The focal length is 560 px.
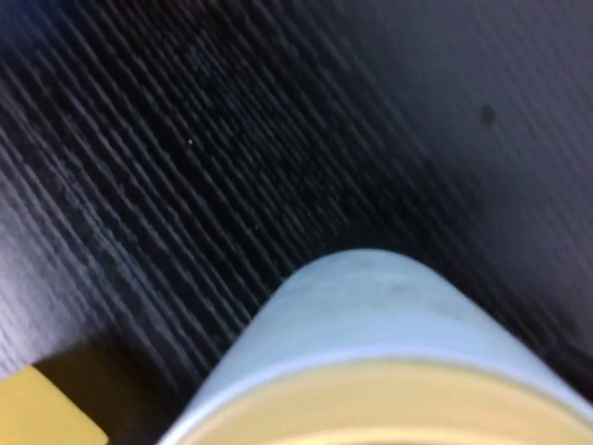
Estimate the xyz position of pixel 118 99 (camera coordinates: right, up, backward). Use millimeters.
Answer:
(-54, 41, -178)

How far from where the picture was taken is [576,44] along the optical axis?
164 mm

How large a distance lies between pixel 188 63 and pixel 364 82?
0.180 feet

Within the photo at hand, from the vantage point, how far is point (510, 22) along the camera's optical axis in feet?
0.541

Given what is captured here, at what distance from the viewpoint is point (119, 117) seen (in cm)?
17.8

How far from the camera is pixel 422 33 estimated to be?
167mm

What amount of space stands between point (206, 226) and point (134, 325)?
0.041 m

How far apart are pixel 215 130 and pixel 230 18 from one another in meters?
0.034

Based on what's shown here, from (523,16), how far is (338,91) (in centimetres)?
5.7

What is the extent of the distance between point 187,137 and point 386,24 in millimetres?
70

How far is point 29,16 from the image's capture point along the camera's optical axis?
17.9 cm

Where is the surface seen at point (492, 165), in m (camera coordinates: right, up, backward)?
(0.061, 0.019, -0.168)

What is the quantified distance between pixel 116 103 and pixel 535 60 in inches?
5.02

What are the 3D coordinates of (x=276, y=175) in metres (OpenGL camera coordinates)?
(-0.004, 0.017, -0.175)

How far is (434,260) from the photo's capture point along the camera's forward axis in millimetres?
172

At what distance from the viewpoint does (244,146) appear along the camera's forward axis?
0.175m

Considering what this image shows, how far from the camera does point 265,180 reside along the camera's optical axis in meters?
0.175

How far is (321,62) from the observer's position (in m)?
0.171
